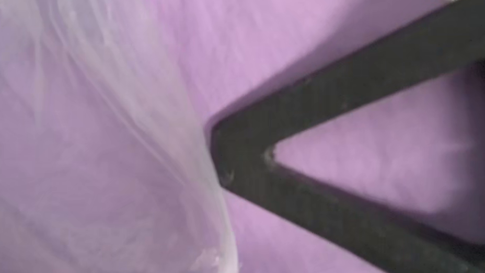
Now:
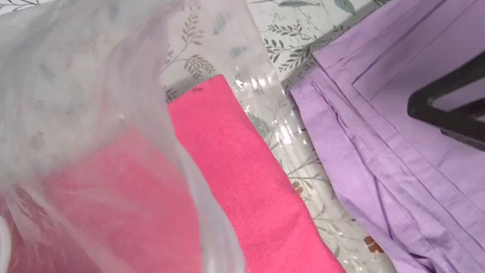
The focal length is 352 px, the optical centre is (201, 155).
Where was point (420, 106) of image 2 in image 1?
moved
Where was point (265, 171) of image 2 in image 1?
hidden
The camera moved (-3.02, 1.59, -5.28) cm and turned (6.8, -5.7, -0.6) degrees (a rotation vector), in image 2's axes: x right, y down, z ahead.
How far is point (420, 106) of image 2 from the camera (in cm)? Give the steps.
Same point in image 1: it moved, so can't triangulate
Estimated depth ≈ 22.1 cm
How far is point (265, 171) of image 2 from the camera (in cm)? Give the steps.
Same point in image 1: hidden, so can't triangulate
Estimated depth ≈ 27.8 cm
